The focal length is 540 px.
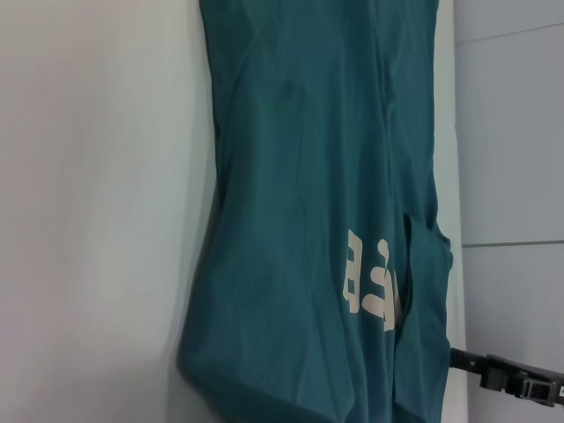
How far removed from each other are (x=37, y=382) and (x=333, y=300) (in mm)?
193

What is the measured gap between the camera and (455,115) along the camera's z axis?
941 millimetres

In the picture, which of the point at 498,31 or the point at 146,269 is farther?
the point at 498,31

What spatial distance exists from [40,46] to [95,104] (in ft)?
0.073

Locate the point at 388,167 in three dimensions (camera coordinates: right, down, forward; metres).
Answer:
(0.085, -0.036, 0.409)

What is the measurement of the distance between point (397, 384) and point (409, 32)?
372 mm

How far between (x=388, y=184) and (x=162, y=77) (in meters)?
0.246

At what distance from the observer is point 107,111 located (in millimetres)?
163

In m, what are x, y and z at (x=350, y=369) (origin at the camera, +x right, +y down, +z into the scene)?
(0.044, 0.092, 0.320)

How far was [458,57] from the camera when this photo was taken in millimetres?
1015

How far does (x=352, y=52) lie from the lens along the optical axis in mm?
383

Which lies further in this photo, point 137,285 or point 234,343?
point 234,343

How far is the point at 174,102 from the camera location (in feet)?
0.638

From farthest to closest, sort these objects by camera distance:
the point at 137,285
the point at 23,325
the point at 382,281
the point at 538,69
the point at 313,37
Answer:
the point at 538,69, the point at 382,281, the point at 313,37, the point at 137,285, the point at 23,325

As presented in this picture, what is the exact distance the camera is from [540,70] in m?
0.933

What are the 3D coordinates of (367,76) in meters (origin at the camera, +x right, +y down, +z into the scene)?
(0.067, -0.102, 0.396)

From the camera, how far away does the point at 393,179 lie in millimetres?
440

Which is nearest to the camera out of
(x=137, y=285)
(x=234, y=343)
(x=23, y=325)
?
(x=23, y=325)

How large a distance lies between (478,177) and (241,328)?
84.1cm

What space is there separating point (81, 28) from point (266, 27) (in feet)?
0.400

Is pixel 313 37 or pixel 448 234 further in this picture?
pixel 448 234

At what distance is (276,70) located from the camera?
0.261 m

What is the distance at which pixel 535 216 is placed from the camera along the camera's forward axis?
89.2 cm
